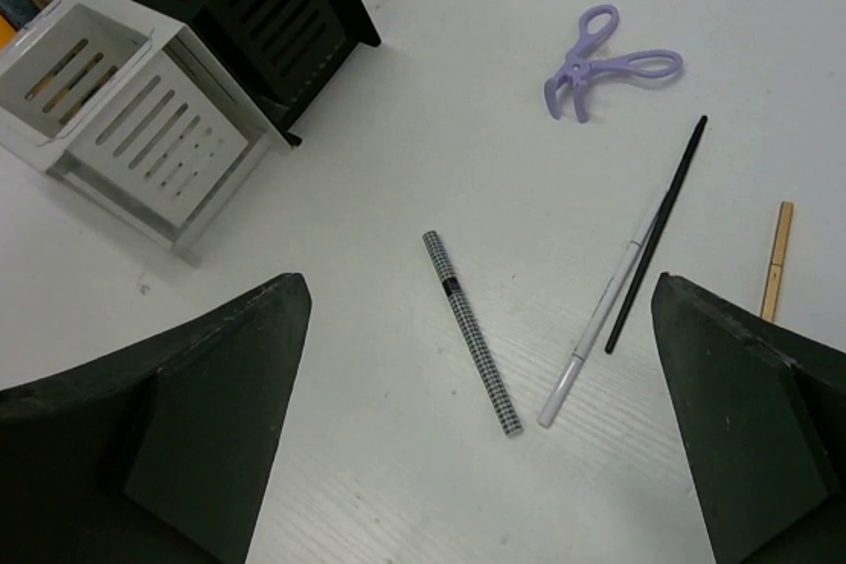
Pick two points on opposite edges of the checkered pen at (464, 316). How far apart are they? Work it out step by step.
Physical span ≈ 12.6 cm
Opposite edges: (429, 233), (514, 433)
Span in the image = √((514 - 429)² + (433 - 233)²) = 217 px
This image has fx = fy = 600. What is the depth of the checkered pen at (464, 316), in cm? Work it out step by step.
Distance from the camera = focal length · physical span / span in the image = 600 · 12.6 / 217 = 34.8 cm
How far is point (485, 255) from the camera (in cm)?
36.3
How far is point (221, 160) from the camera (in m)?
0.397
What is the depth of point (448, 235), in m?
0.375
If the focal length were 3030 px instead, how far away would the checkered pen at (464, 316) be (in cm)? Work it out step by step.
Distance from the camera = focal length · physical span / span in the image = 3030 · 12.6 / 217 = 175.9 cm
